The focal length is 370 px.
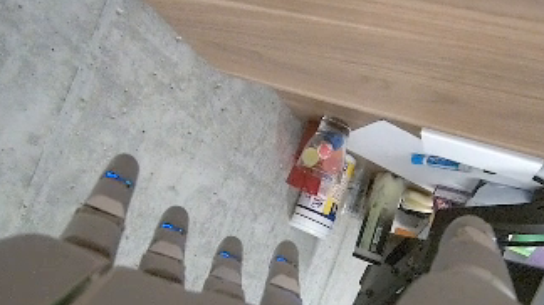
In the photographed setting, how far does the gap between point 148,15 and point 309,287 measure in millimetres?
1009

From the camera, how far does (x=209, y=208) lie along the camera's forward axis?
665 mm

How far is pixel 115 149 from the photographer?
481mm

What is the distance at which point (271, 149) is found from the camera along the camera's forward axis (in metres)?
0.79

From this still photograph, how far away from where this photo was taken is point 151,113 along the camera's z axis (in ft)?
1.69

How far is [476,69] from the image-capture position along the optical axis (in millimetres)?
288

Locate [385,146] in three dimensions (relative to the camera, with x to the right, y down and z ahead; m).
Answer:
(0.229, -0.008, 0.738)

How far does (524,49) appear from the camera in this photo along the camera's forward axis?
247mm

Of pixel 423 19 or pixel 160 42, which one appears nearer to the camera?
pixel 423 19

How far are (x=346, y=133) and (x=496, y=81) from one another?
454mm

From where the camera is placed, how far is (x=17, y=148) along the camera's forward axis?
1.278 feet

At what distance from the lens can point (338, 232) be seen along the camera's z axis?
1.34 metres

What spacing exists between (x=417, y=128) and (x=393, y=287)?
299mm

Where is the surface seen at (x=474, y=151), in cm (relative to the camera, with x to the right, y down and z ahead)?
(24.9, 0.0, 44.3)

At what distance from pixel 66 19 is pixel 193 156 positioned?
0.818 ft

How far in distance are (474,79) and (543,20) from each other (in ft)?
0.27

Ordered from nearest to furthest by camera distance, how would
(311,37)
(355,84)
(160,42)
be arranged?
(311,37) < (355,84) < (160,42)

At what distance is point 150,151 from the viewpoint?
527mm

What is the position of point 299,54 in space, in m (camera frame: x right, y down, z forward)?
(0.031, -0.092, 0.403)

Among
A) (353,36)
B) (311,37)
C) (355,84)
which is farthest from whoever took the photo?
(355,84)

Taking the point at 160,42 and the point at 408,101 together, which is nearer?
the point at 408,101

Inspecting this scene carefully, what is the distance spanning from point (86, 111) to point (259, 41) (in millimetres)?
207

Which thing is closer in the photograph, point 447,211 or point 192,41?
point 192,41
